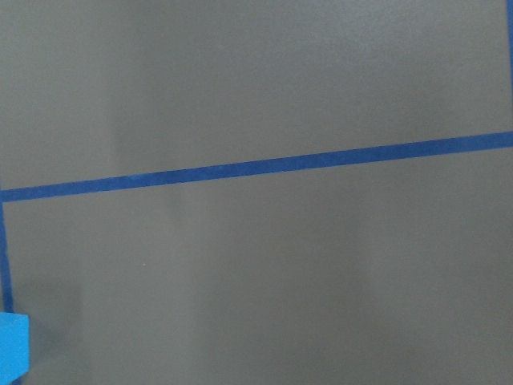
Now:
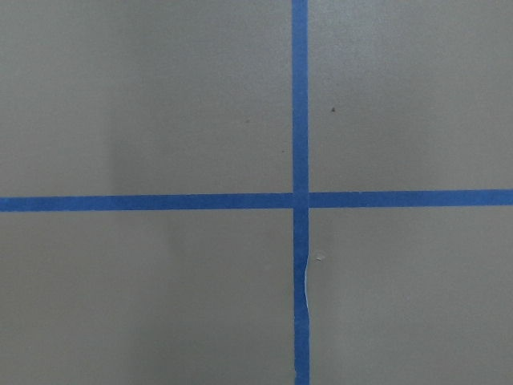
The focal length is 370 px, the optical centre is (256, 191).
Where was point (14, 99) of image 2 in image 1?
[220, 72]
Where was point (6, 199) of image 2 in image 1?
[219, 167]
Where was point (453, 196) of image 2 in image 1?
out of view
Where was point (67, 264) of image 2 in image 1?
[282, 223]
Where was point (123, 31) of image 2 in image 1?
out of view
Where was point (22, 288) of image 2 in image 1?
[239, 249]
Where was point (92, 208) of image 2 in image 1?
[303, 167]
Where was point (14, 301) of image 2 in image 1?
[233, 262]
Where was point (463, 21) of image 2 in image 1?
out of view
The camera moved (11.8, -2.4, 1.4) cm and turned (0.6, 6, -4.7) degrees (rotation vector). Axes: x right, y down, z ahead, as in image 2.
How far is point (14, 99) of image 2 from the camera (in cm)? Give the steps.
Match in image 1: (220, 72)
Lens distortion: small
Without the rotation = (220, 72) rotated by (-0.6, -6, 4.7) degrees = (190, 70)
Parallax in x = 190 − 14 = 176 px
Pixels from centre = 190 − 256 = -66 px
Depth = (focal length × move right − pixels from centre × move ahead) / parallax = (370 × 11.8 − (-66) × 1.4) / 176 = (4366 − (-92.4)) / 176 = 4458.4 / 176 = 25.3 cm
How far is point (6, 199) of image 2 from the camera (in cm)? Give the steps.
Match in image 1: (219, 167)
Lens distortion: small
Without the rotation = (219, 167) rotated by (-0.6, -6, 4.7) degrees = (181, 166)
Parallax in x = 181 − 6 = 175 px
Pixels from centre = 181 − 256 = -75 px
Depth = (focal length × move right − pixels from centre × move ahead) / parallax = (370 × 11.8 − (-75) × 1.4) / 175 = (4366 − (-105)) / 175 = 4471 / 175 = 25.5 cm
